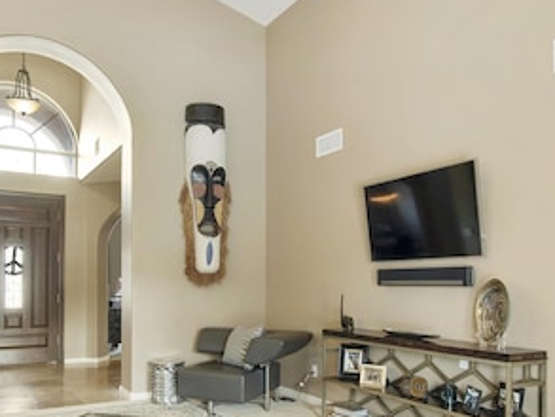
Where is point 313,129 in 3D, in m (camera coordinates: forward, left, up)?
(5.30, -0.34, 0.74)

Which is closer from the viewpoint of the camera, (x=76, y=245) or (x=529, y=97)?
(x=529, y=97)

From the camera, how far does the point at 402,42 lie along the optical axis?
4.40 metres

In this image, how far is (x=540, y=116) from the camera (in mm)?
3289

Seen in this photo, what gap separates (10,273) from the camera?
688cm

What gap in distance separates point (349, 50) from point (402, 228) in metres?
1.83

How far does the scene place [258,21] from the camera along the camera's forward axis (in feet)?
20.2

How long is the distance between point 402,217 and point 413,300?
66 cm

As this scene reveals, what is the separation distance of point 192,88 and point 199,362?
2896 millimetres

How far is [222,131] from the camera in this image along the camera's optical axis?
5.46 metres

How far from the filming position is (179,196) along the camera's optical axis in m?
5.36

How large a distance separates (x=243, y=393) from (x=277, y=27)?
3.99 meters

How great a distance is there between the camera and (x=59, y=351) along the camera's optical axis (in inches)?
277

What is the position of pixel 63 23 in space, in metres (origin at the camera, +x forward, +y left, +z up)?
(5.00, 2.03, 1.69)

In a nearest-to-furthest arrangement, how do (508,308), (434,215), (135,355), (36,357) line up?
(508,308), (434,215), (135,355), (36,357)

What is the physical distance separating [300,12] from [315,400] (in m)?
3.96

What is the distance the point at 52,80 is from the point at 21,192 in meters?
1.67

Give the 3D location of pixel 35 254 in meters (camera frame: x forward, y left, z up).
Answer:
(7.07, 3.49, -0.69)

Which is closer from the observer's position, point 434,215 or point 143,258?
point 434,215

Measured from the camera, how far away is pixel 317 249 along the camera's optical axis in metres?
5.07

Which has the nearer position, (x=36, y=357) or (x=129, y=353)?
(x=129, y=353)

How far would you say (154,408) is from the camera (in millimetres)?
4427

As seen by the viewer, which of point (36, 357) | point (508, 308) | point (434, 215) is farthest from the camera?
point (36, 357)
